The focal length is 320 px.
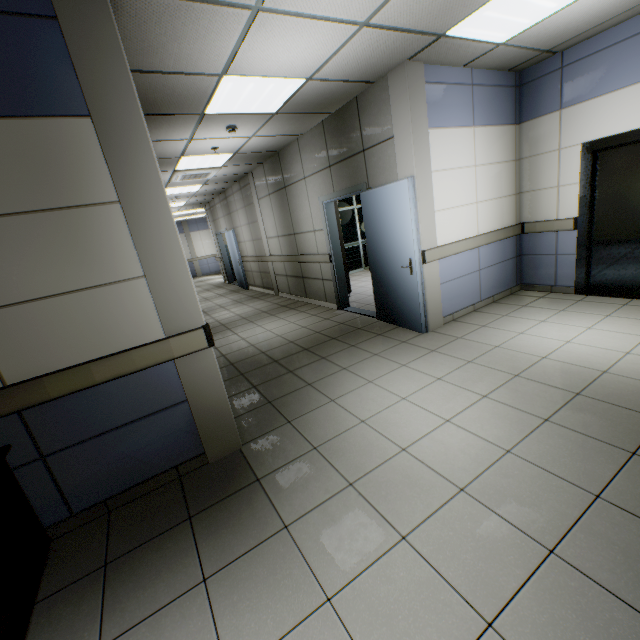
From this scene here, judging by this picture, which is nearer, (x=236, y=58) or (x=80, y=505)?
(x=80, y=505)

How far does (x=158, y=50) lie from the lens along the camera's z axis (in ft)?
8.54

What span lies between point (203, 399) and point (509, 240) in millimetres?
5210

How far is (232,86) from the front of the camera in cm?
345

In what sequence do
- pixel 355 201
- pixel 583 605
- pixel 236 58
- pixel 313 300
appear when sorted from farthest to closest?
pixel 355 201 → pixel 313 300 → pixel 236 58 → pixel 583 605

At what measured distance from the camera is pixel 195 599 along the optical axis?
65.7 inches

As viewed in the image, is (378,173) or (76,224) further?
(378,173)

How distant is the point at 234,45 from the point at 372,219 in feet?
8.65

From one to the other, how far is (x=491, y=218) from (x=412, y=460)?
415 centimetres

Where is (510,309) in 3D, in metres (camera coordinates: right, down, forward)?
(2.86, -0.16, 4.80)

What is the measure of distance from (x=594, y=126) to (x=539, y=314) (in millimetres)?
2519

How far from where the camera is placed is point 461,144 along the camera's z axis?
4.33 meters

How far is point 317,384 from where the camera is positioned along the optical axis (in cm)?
366

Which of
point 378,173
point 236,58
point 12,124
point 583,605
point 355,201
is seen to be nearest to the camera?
point 583,605

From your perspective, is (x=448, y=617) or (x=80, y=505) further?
(x=80, y=505)

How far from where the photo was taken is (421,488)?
6.78 feet

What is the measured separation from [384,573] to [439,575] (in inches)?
10.5

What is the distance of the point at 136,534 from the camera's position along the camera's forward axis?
83.8 inches

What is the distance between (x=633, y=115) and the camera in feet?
12.6

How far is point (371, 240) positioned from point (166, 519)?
4.16 metres

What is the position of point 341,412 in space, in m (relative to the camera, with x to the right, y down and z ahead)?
(0.20, 0.88, 3.04)

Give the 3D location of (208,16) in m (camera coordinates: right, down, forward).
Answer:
(-0.81, -2.20, 2.32)

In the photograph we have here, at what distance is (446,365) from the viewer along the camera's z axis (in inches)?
139
